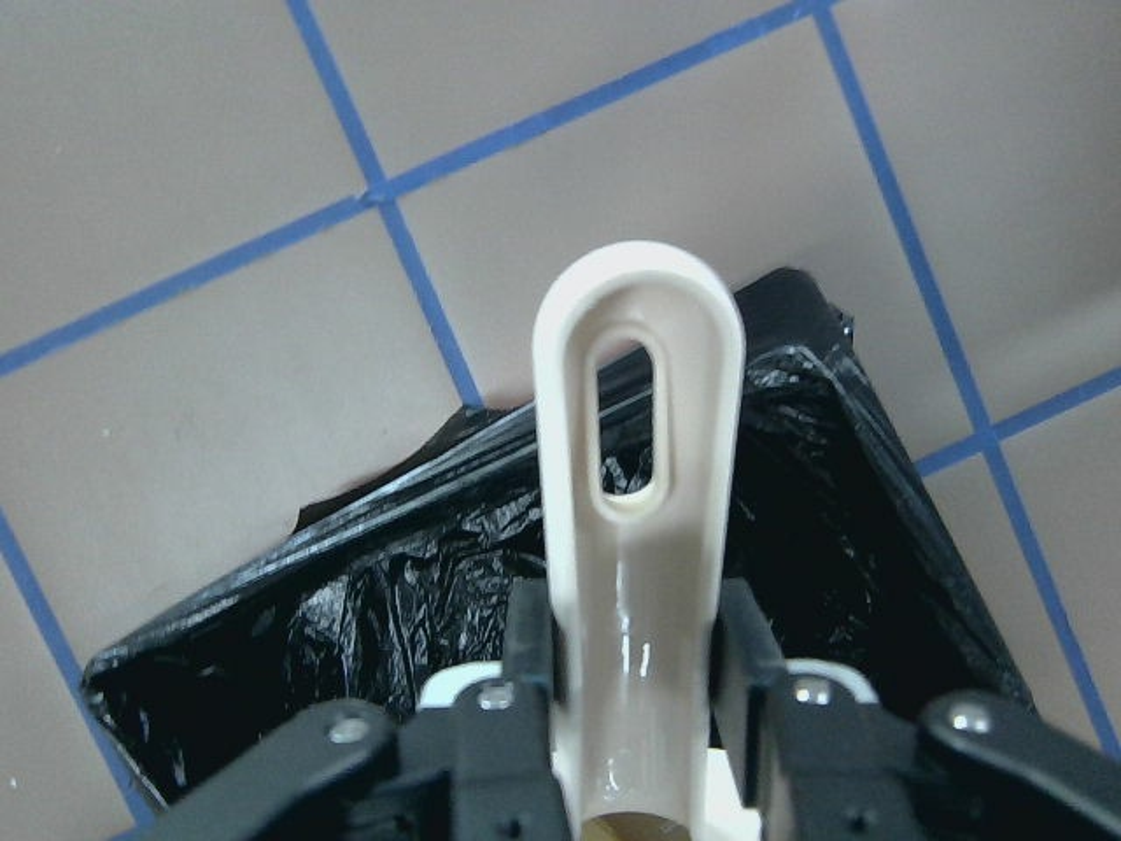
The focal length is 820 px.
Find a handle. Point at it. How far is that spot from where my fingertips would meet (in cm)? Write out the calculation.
Where the fingertips would meet: pixel (633, 617), depth ~ 15.9 cm
Handle: pixel (636, 559), depth ~ 15.3 cm
Forward = object depth - fingertip depth = 15.3 - 15.9 = -0.6 cm
Right of the fingertips ~ 0.0 cm
Down from the fingertips ~ -1.2 cm
Distance = sqrt(forward**2 + right**2 + down**2) = sqrt((-0.6)**2 + 0.0**2 + (-1.2)**2) = 1.3 cm
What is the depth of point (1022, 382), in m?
0.429
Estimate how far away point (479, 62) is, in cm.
40.3
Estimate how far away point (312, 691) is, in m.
0.393
